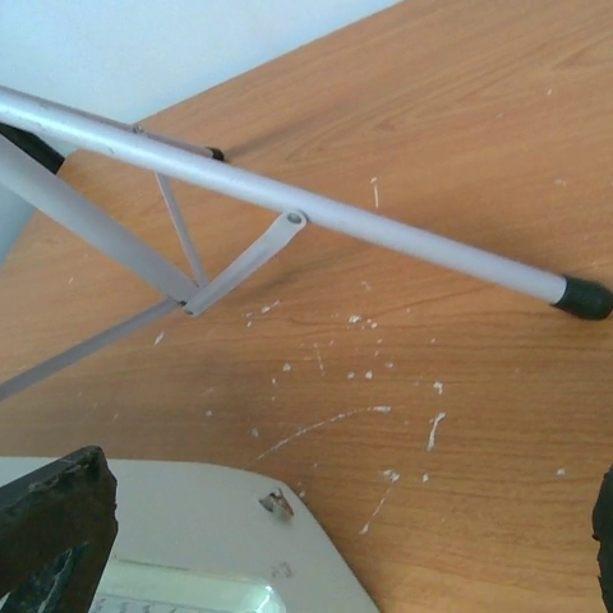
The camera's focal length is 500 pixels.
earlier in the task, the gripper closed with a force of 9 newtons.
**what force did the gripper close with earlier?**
9 newtons

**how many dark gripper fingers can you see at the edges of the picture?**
there are two gripper fingers.

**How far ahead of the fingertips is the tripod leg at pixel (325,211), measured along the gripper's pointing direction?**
approx. 5.6 inches

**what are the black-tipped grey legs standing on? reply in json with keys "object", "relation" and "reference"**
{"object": "grey legs", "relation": "on", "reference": "brown tabletop"}

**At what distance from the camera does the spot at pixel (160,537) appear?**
approx. 7.0 inches

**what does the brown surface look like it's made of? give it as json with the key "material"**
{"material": "wood or wood-look laminate"}

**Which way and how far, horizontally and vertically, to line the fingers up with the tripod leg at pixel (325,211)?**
left: 0.6 inches, up: 0.3 inches

